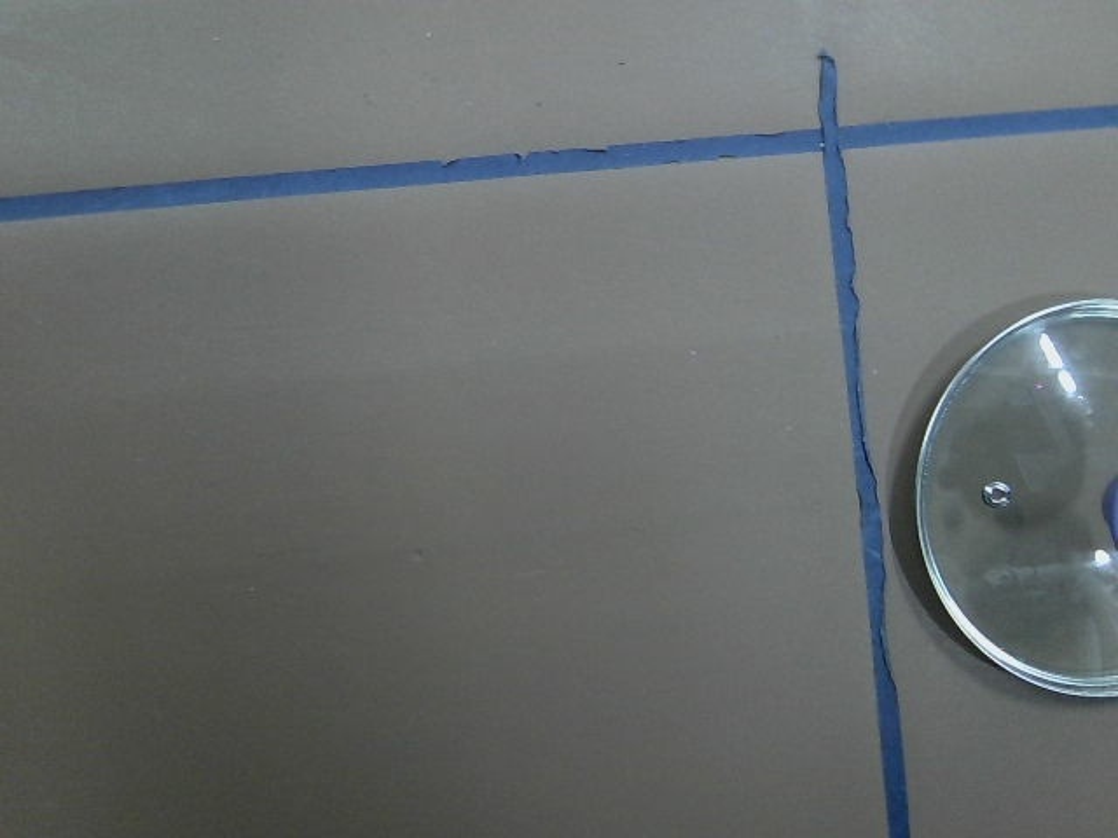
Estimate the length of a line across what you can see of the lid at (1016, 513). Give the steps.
True size ≈ 15.1 cm
Opposite edges: (1016, 323), (1016, 674)
Size in pixels = 674 − 323 = 351 px
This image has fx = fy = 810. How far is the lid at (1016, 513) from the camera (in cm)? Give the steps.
Distance from the camera = focal length × true size / size in pixels = 810 × 15.1 / 351 = 34.8 cm
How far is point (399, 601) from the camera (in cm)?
34.1
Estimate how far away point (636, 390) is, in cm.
34.6
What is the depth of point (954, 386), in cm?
34.5
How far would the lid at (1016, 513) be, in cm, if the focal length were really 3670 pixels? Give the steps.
Distance from the camera = focal length × true size / size in pixels = 3670 × 15.1 / 351 = 157.9 cm
